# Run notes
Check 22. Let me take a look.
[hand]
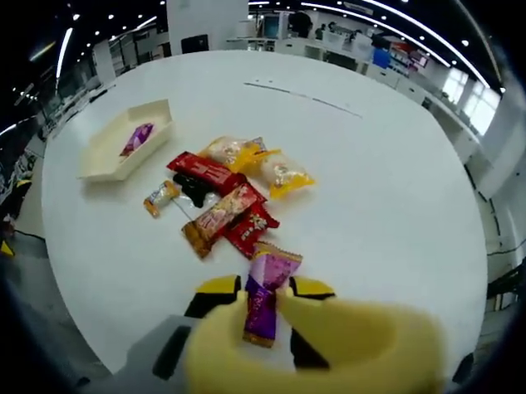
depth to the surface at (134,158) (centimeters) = 18.1
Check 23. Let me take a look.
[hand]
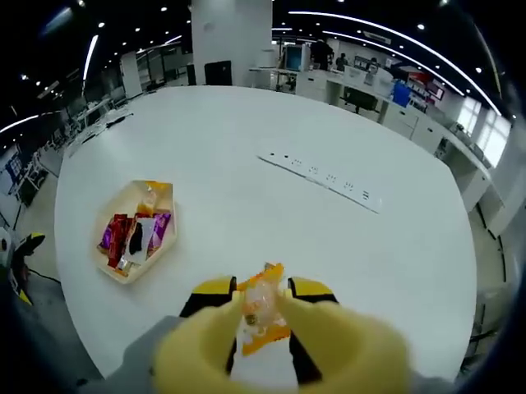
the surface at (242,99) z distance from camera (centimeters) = 72.8
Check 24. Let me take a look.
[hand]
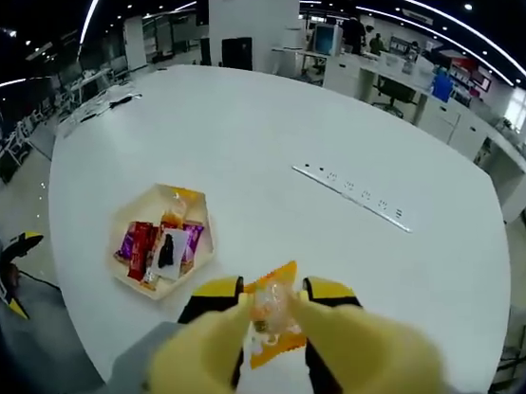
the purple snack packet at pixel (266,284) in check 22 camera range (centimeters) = 11.5
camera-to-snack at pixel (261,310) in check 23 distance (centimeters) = 10.2
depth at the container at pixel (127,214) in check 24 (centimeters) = 31.6
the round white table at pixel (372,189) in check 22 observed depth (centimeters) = 19.4
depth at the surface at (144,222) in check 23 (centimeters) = 23.3
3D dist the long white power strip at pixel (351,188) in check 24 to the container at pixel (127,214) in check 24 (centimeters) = 44.9
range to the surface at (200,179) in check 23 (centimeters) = 34.1
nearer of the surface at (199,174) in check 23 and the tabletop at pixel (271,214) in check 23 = tabletop at pixel (271,214) in check 23
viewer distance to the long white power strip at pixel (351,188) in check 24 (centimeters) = 39.0
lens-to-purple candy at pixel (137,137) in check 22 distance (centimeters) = 21.0
